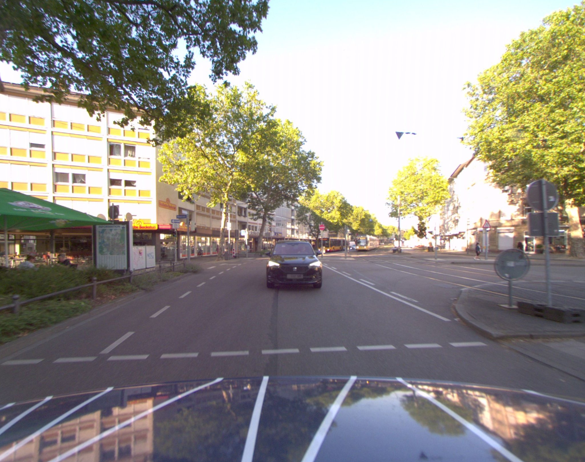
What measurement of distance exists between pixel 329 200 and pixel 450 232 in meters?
28.0

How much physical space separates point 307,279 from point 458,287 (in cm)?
602

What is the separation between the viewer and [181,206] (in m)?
29.6

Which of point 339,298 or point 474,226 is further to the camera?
point 474,226

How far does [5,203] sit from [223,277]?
808 cm

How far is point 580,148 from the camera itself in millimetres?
21869

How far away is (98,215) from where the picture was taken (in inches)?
842

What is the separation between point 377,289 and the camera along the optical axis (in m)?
9.30

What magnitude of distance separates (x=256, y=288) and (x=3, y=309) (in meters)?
6.50

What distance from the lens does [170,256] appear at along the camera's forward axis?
2871 centimetres

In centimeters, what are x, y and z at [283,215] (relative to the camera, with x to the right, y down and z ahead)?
(-278, -398, 6936)

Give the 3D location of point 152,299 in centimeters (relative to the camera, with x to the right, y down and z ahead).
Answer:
(-432, 211, 742)

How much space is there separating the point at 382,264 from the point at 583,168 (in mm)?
17101

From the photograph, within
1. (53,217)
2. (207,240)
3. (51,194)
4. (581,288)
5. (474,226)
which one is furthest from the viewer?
(474,226)

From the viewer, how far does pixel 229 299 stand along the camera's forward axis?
741cm

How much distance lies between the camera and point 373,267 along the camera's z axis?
1810 cm

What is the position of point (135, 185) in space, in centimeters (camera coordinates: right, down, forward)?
(-1517, -438, 2373)

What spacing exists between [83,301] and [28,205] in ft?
13.0

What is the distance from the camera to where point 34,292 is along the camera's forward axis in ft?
15.5

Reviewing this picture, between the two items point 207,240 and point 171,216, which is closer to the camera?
point 171,216

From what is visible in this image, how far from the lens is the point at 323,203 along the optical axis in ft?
229

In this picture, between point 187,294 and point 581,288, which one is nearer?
point 187,294

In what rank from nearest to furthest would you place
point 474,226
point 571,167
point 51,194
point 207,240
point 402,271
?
point 402,271, point 51,194, point 571,167, point 207,240, point 474,226
